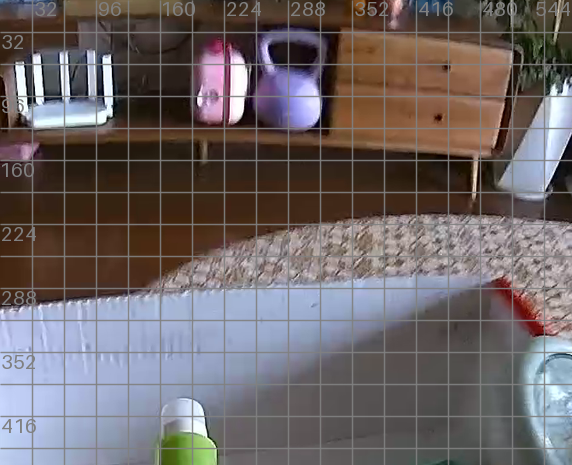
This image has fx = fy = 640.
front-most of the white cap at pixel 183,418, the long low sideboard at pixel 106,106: white cap
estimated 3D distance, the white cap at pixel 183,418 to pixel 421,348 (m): 0.19
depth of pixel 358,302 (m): 0.30
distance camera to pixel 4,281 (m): 1.32
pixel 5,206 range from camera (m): 1.58
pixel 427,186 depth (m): 1.89
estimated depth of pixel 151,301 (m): 0.28
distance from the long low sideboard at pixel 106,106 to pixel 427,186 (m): 0.95
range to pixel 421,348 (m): 0.32
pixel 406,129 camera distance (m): 1.71
